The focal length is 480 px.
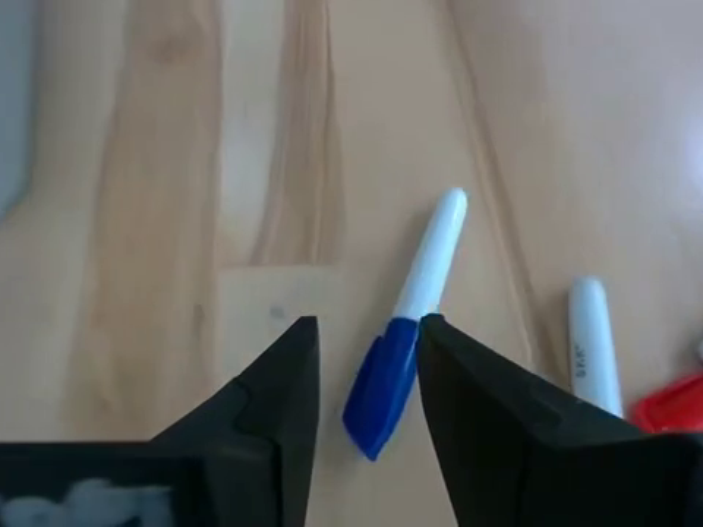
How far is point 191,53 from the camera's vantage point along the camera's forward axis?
0.194m

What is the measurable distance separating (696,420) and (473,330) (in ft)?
0.210

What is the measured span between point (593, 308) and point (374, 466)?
81 mm

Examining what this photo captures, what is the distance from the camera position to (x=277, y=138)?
178 mm

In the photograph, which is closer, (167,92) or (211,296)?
(211,296)

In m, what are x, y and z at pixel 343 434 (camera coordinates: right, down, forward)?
(-0.002, 0.049, 0.136)

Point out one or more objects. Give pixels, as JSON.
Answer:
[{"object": "blue-capped marker", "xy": [406, 340]}]

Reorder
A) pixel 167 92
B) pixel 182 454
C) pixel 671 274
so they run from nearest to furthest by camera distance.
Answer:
pixel 182 454 → pixel 671 274 → pixel 167 92

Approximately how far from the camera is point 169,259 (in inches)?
6.13

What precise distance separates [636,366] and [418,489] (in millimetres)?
77

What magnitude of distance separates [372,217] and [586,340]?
0.251 feet

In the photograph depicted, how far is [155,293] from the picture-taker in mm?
151

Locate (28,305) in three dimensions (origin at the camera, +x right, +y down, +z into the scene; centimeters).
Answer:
(-10.3, 1.3, 14.7)

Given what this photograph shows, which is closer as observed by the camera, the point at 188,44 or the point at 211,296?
the point at 211,296

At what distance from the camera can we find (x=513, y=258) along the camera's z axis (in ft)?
0.531

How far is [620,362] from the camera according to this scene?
0.488 ft

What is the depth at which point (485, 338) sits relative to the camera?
15.0 cm

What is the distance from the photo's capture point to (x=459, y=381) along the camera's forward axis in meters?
0.084
